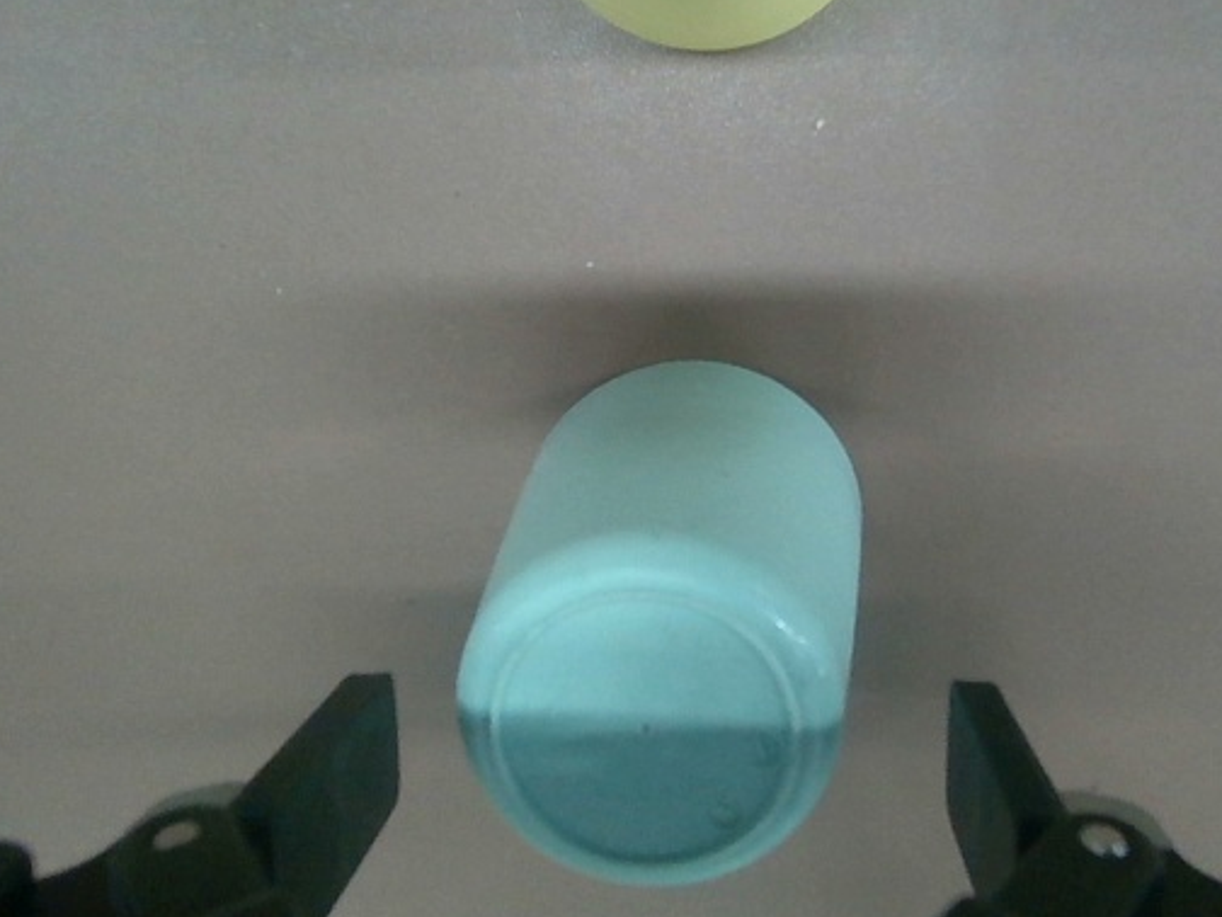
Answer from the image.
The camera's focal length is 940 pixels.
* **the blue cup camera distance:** 0.130 m
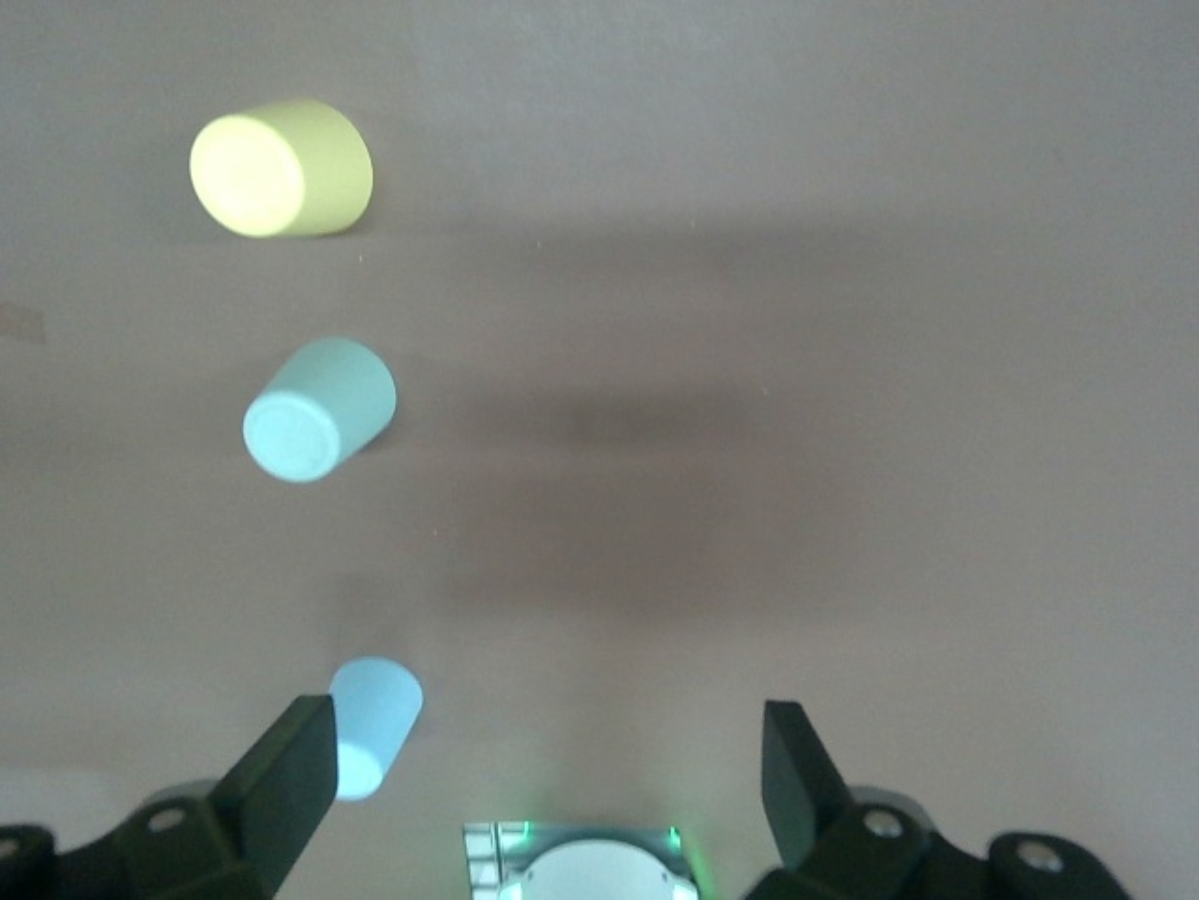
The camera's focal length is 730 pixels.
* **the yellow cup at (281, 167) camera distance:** 0.353 m
